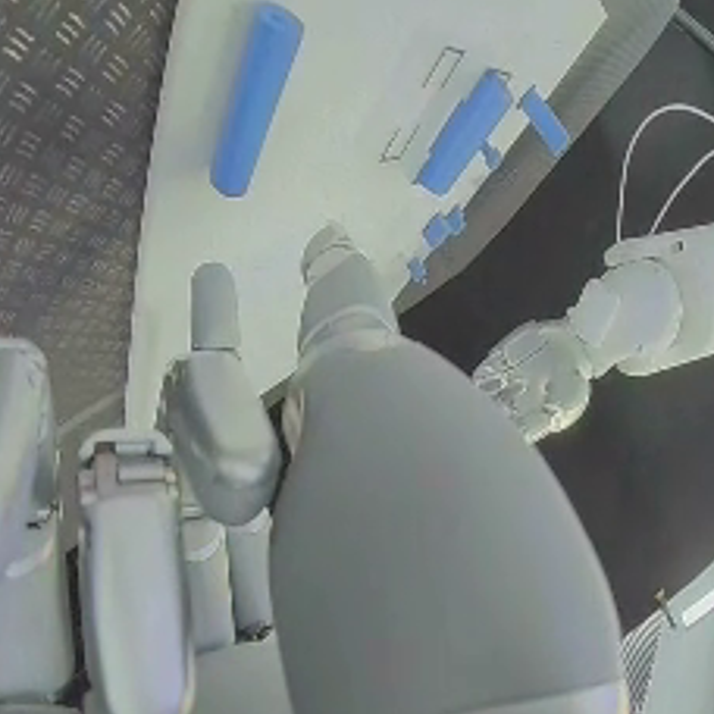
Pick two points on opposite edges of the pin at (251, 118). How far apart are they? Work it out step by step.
Actual size ≈ 5.3 cm
Edge pixels: (229, 196), (284, 6)
Size in pixels = √((284 - 229)² + (196 - 6)²) = 198 px
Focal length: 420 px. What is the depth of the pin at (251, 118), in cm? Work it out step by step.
Distance from the camera = focal length × actual size / size in pixels = 420 × 5.3 / 198 = 11.2 cm
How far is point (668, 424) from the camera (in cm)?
88.7
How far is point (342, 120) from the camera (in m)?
0.169
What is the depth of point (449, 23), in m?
0.155
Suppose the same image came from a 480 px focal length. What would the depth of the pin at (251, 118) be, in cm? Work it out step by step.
Distance from the camera = focal length × actual size / size in pixels = 480 × 5.3 / 198 = 12.8 cm
